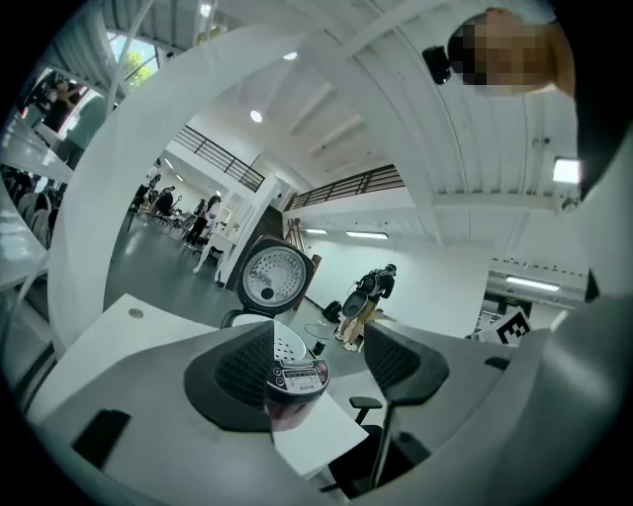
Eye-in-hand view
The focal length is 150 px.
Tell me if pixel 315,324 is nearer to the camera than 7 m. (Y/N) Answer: Y.
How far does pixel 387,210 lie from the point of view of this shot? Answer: 2.51 m.
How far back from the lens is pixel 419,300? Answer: 2.47 m.
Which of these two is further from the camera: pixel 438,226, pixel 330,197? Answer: Pixel 330,197.
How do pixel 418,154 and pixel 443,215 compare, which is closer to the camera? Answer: Pixel 418,154.
